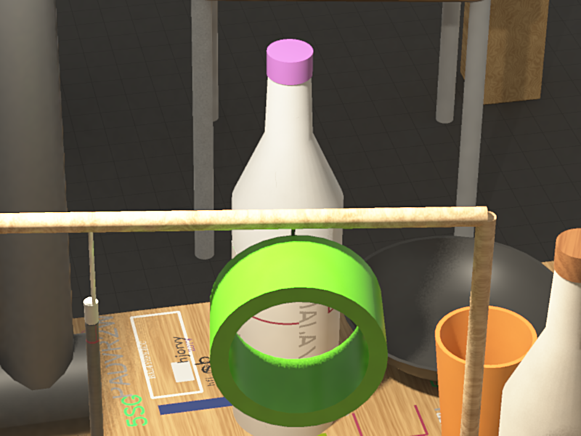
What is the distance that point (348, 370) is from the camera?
1204mm

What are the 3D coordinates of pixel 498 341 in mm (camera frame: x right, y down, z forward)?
(146, 87, 1529)

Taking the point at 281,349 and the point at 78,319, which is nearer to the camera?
the point at 281,349

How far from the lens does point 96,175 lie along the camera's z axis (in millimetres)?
3366

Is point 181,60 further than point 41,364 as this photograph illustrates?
Yes

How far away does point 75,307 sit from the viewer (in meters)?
3.086

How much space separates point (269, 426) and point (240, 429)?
0.091ft

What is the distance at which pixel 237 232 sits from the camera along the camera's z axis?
1.479 meters

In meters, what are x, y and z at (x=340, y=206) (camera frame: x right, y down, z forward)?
(0.034, -0.008, 1.472)

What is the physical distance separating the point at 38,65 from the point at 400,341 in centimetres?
48.5

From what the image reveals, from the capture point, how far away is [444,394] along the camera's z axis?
150.5cm

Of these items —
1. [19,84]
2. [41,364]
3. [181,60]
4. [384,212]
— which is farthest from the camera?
[181,60]

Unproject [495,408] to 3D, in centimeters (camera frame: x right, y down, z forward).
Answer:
(14.1, 13.0, 149.0)

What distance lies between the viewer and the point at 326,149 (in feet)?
11.274

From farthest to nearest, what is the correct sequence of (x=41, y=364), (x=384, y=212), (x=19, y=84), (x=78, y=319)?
(x=78, y=319) → (x=41, y=364) → (x=19, y=84) → (x=384, y=212)

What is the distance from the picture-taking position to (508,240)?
10.612ft

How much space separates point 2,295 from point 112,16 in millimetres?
2459

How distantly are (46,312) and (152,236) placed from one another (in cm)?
187.1

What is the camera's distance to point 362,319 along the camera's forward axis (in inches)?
45.61

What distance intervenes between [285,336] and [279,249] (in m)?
0.333

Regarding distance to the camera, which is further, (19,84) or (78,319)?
(78,319)

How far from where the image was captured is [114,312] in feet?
10.095

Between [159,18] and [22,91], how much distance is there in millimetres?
2526
